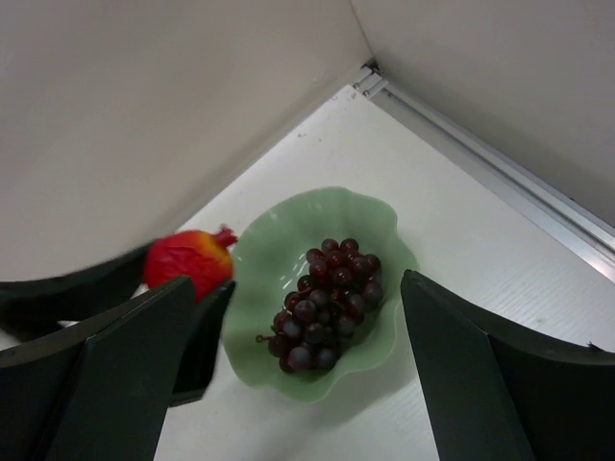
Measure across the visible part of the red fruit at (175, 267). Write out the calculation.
Real span ≈ 6.4 cm
Edge pixels: (144, 272), (232, 260)
Span in pixels = sqrt((232 - 144)^2 + (272 - 260)^2) = 89 px
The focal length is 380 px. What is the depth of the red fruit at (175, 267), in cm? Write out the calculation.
Depth = focal length * real span / span in pixels = 380 * 6.4 / 89 = 27.3 cm
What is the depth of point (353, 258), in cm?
38.7
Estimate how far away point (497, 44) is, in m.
0.339
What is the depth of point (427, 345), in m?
0.117
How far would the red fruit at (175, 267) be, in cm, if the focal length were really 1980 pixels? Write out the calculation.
Depth = focal length * real span / span in pixels = 1980 * 6.4 / 89 = 142.4 cm
